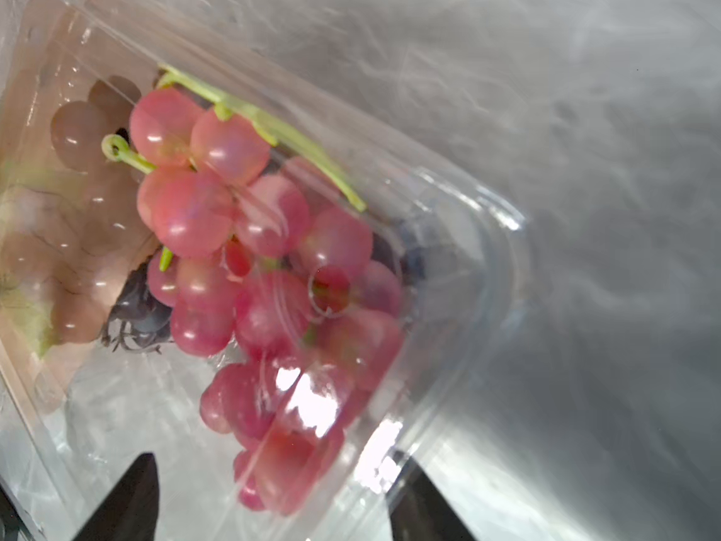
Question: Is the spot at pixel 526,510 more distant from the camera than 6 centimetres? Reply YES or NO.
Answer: YES.

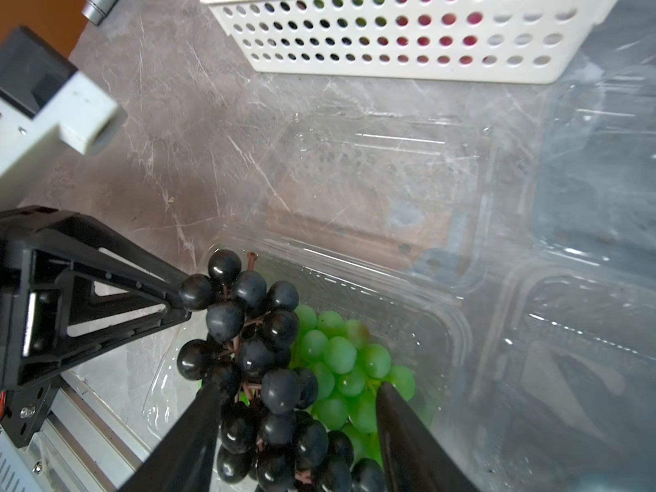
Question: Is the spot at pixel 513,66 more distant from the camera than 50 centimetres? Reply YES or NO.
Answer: NO.

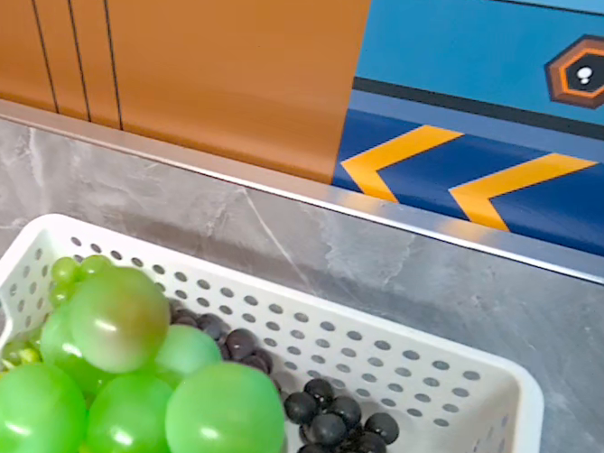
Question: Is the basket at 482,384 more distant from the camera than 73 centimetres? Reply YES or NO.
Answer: NO.

